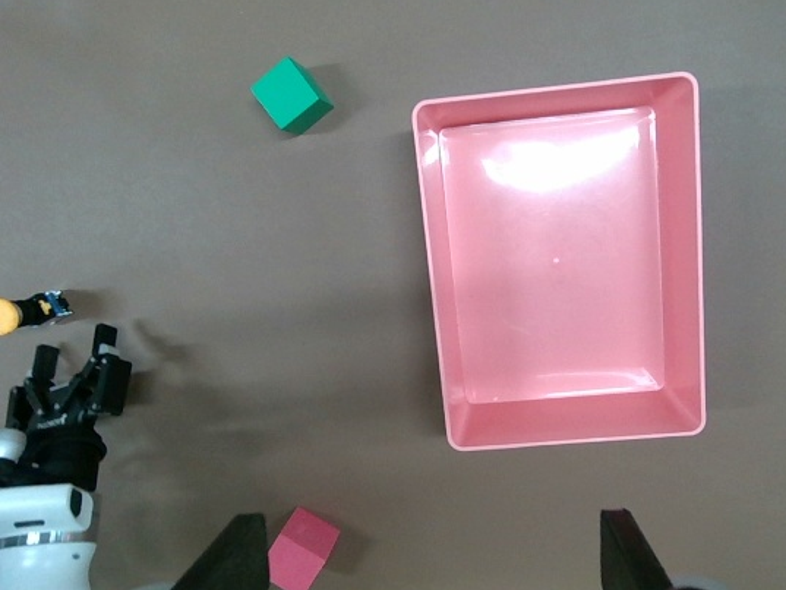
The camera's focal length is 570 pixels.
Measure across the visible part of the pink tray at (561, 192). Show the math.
Physical size ≈ 32.4 cm
Edge pixels: (554, 88), (581, 442)
Size in pixels = √((581 − 554)² + (442 − 88)²) = 355 px
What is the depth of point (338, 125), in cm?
58.5
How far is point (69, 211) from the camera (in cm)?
62.0
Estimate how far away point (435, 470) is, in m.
0.656
